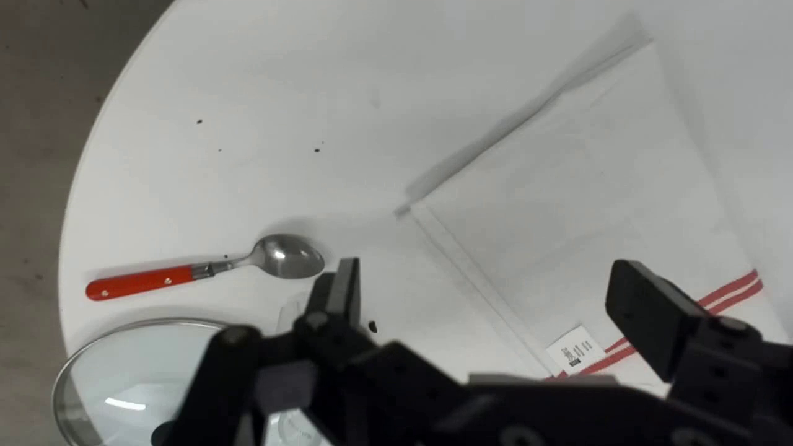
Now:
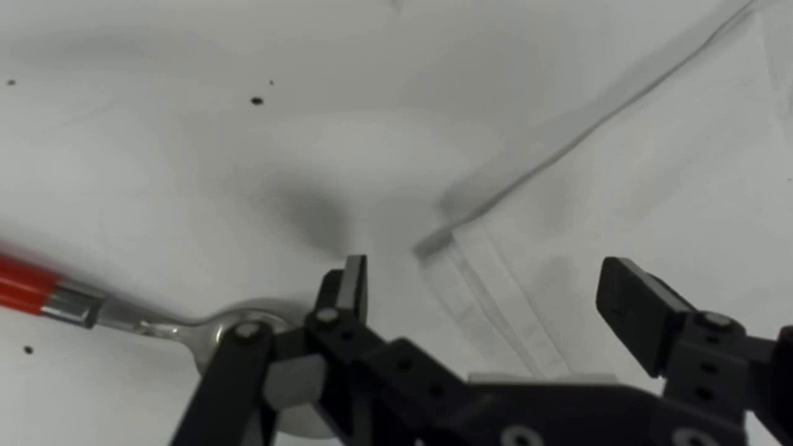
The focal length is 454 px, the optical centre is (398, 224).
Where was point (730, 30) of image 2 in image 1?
[551, 103]
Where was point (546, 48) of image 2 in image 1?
[452, 118]
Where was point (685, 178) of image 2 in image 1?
[538, 175]
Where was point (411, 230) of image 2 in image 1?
[391, 205]
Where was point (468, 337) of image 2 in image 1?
[426, 257]
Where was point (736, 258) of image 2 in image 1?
[577, 216]
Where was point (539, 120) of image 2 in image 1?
[453, 151]
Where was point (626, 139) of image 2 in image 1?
[500, 158]
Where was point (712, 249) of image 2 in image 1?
[561, 212]
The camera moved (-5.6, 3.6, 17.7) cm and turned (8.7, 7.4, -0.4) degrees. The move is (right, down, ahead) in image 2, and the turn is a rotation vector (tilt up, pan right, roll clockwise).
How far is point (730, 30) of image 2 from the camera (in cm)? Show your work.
Same point in image 1: (551, 103)
Lens distortion: small
Corrected for the turn = (551, 103) rotated by (-8.7, -7.4, 0.4) degrees = (485, 178)
Parallax in x = 485 - 730 = -245 px
Pixels from centre = 485 - 398 = 87 px
Depth = (focal length · move right - pixels from centre · move ahead) / parallax = (454 · (-5.6) - 87 · 17.7) / (-245) = (-2542.4 - 1539.9) / (-245) = -4082.3 / (-245) = 16.7 cm
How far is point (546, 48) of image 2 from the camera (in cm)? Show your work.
Same point in image 1: (452, 118)
Lens distortion: small
Corrected for the turn = (452, 118) rotated by (-8.7, -7.4, 0.4) degrees = (393, 189)
Parallax in x = 393 - 546 = -153 px
Pixels from centre = 393 - 398 = -5 px
Depth = (focal length · move right - pixels from centre · move ahead) / parallax = (454 · (-5.6) - (-5) · 17.7) / (-153) = (-2542.4 - (-88.5)) / (-153) = -2453.9 / (-153) = 16.0 cm
